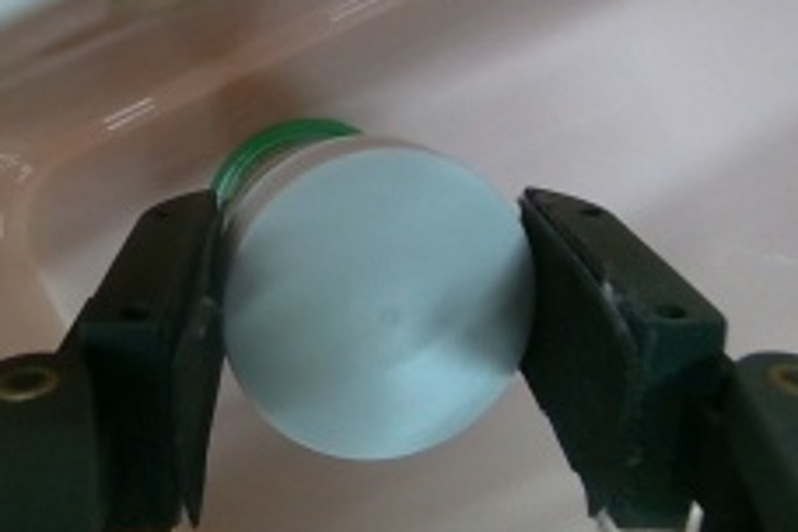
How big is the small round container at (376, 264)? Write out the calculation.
Actual span ≈ 4.0 cm
Opposite edges: (366, 137), (388, 455)
Span in pixels = √((388 - 366)² + (455 - 137)²) = 319 px
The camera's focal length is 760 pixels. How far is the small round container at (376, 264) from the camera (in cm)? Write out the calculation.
Depth = focal length × actual span / span in pixels = 760 × 4.0 / 319 = 9.5 cm
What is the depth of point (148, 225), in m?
0.10
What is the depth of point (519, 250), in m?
0.10
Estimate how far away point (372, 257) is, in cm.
9.2
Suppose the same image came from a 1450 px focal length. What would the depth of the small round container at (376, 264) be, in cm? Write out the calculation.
Depth = focal length × actual span / span in pixels = 1450 × 4.0 / 319 = 18.2 cm
